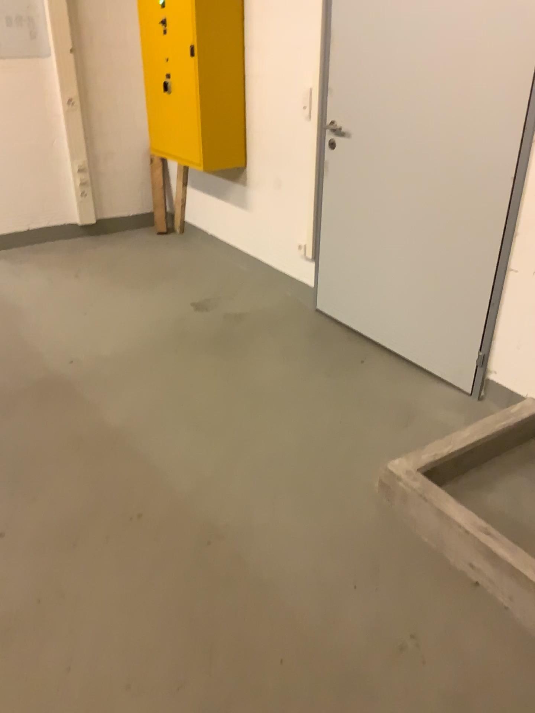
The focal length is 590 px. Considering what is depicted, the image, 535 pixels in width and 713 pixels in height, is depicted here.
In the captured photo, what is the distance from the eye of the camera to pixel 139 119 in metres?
4.63

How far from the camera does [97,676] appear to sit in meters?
1.49

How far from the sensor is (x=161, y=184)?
462 centimetres

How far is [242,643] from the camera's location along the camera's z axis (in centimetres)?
157

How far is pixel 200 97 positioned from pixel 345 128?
1063mm

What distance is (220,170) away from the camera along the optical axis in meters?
3.69

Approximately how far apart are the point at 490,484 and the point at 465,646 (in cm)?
69

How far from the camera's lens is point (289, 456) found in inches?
89.6

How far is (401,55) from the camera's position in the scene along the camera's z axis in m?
2.45

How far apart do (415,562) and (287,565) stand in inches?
15.5

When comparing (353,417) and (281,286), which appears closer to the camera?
(353,417)

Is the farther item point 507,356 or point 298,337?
point 298,337

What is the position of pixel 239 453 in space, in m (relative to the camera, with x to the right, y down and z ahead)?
(-0.10, 0.41, 2.29)

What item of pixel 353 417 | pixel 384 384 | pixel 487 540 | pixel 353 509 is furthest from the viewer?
pixel 384 384

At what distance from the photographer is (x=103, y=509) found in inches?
79.7

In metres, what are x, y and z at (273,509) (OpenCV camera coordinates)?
(0.02, 0.55, 2.02)

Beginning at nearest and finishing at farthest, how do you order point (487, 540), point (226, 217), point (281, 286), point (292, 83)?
point (487, 540) < point (292, 83) < point (281, 286) < point (226, 217)

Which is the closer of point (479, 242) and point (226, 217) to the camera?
point (479, 242)

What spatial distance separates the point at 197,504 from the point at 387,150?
1.74 metres

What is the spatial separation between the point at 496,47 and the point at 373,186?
83cm

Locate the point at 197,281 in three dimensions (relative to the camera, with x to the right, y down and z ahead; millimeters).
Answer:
(-452, -445, 3908)

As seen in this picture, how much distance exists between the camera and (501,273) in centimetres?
234

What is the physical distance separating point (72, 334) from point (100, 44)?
232cm
